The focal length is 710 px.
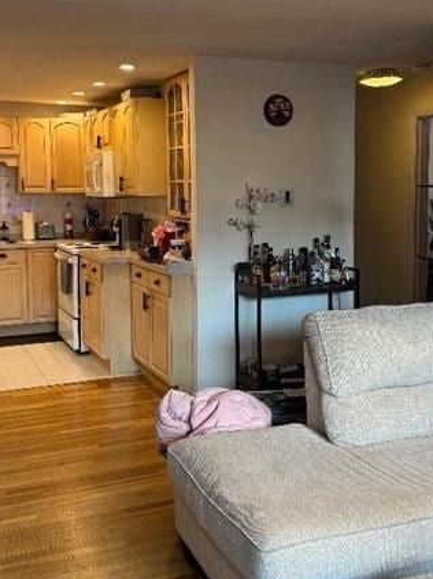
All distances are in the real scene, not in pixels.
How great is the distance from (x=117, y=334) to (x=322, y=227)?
71.4 inches

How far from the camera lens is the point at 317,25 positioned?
3.80 meters

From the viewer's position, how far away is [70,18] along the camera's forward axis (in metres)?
3.55

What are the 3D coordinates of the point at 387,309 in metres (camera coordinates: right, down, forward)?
(0.72, 0.08, 3.02)

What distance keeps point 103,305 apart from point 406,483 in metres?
3.65

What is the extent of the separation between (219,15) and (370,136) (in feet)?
10.8

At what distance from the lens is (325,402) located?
111 inches

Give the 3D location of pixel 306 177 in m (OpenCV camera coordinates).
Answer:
(0.66, -0.82, 5.16)

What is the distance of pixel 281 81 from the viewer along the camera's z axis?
16.3ft

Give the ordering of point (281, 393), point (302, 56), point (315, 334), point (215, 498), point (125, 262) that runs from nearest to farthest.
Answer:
point (215, 498)
point (315, 334)
point (281, 393)
point (302, 56)
point (125, 262)

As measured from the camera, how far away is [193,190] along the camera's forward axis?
4863 mm

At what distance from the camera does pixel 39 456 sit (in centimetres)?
400

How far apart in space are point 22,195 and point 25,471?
4368 mm

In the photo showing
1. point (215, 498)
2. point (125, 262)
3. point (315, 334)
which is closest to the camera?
point (215, 498)

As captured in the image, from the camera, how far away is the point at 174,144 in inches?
217

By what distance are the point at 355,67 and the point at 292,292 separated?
1.87 m

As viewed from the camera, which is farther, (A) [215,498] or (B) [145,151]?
(B) [145,151]

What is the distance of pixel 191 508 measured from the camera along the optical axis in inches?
103

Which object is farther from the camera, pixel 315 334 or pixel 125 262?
pixel 125 262

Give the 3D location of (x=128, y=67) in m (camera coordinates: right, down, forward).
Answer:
(-0.63, -1.58, 5.02)

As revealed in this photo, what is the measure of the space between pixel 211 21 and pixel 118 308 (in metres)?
2.64

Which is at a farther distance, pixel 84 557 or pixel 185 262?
pixel 185 262

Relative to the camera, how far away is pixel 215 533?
2.34m
